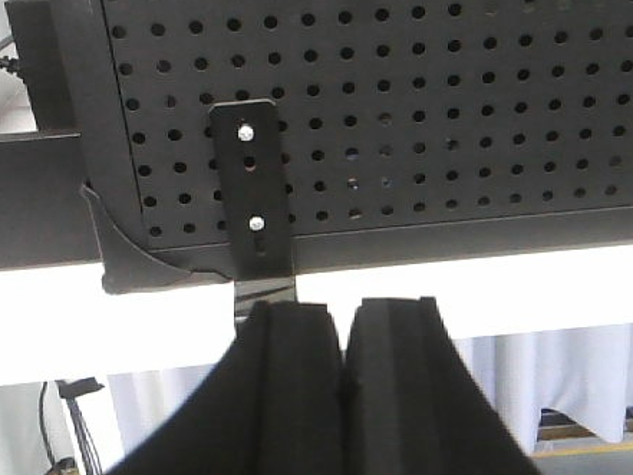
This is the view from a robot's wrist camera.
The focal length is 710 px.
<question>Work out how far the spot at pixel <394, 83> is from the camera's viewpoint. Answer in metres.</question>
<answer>0.309 metres</answer>
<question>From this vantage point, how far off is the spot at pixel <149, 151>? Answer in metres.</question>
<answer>0.320 metres</answer>
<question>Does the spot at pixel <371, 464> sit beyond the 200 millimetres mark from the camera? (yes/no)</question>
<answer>no</answer>
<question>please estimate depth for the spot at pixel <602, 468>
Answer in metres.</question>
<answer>1.319 metres</answer>
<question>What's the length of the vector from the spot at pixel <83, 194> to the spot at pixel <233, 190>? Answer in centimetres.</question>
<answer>6.8 centimetres</answer>
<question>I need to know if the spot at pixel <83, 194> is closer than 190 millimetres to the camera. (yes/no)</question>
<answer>no</answer>
